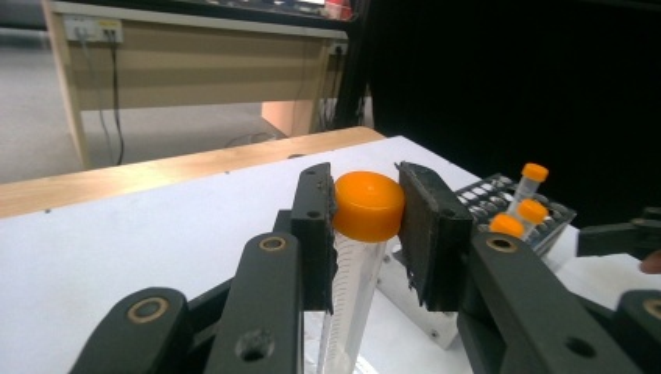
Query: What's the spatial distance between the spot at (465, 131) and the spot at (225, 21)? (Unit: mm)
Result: They're about 1058 mm apart.
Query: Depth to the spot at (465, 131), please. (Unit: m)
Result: Estimated at 1.244 m.
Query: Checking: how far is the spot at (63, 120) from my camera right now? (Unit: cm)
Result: Roughly 191.5 cm.
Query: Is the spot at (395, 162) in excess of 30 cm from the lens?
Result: Yes
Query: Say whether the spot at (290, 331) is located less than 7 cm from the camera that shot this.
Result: Yes
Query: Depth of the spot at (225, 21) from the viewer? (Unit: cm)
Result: Somewhere near 138.8 cm.
